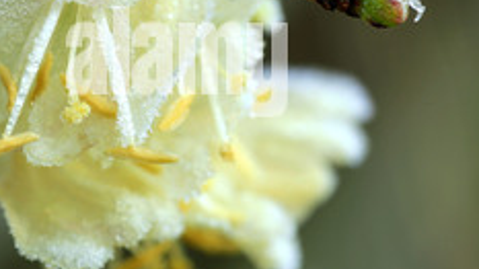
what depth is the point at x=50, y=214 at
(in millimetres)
Maybe 77 millimetres.
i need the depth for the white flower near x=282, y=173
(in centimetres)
The camera is 9.4 centimetres from the white flower near x=282, y=173.
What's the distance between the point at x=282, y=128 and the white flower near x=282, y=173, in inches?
About 0.1 inches, straight-line.
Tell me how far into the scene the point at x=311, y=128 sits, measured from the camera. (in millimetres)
Somewhere near 95 millimetres.
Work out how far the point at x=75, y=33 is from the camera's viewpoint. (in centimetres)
I'd say 7.3 centimetres.
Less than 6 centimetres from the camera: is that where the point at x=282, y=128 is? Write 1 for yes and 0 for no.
0
